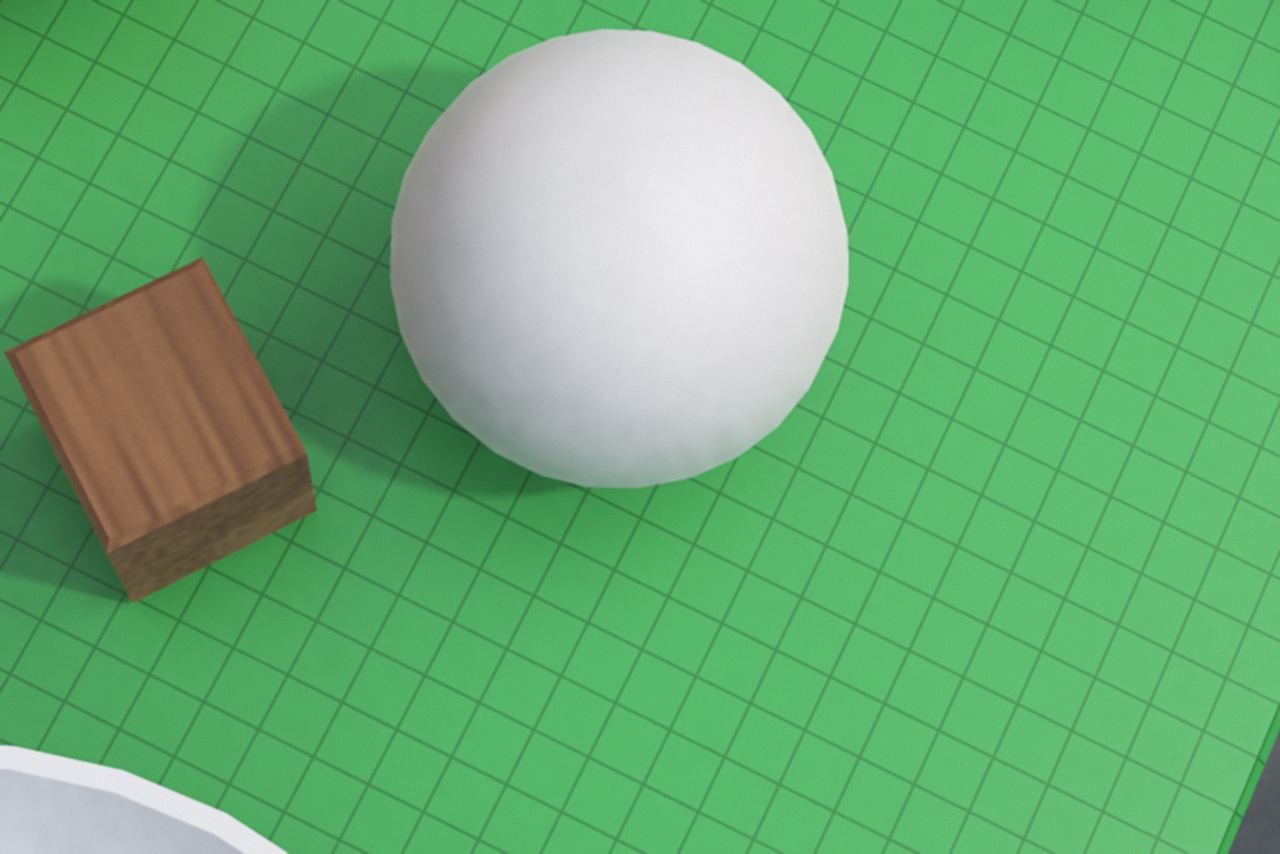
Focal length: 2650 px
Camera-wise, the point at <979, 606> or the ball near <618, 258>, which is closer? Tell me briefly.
I'd say the ball near <618, 258>.

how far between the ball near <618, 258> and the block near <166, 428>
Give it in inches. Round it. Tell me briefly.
Looks like 3 inches.

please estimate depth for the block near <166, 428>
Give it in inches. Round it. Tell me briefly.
Around 15 inches.

